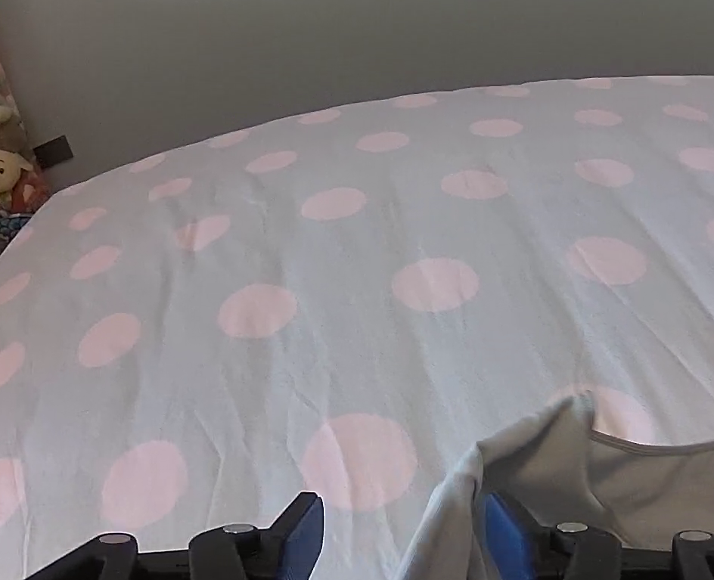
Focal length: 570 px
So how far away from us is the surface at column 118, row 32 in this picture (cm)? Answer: 142.5 cm
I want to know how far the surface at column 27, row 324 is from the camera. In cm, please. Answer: 56.4 cm
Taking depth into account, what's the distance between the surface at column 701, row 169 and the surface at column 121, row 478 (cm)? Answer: 65.5 cm
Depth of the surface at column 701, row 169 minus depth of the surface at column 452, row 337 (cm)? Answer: 14.8 cm
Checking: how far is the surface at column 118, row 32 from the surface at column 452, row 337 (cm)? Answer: 150.8 cm
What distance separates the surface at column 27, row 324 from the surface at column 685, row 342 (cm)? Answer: 64.5 cm
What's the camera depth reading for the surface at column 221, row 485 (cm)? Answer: 33.8 cm
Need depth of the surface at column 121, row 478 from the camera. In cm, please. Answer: 35.8 cm
